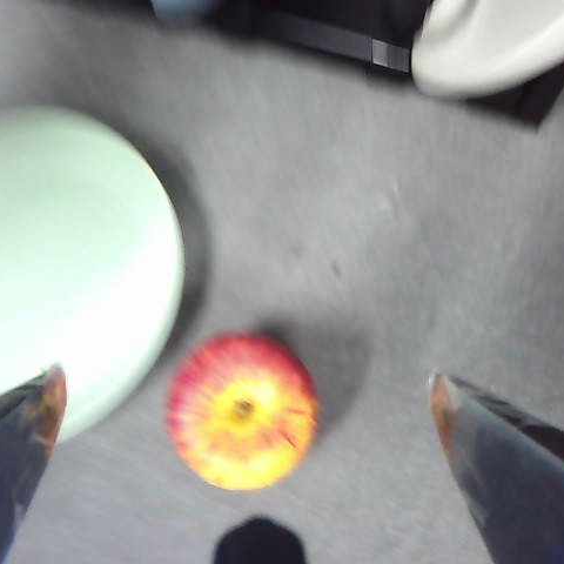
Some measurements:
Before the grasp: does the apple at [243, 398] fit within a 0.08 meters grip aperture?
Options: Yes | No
Yes
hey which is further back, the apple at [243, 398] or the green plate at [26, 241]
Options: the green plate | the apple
the green plate
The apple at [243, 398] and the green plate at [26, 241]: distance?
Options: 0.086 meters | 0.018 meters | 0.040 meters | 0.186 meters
0.186 meters
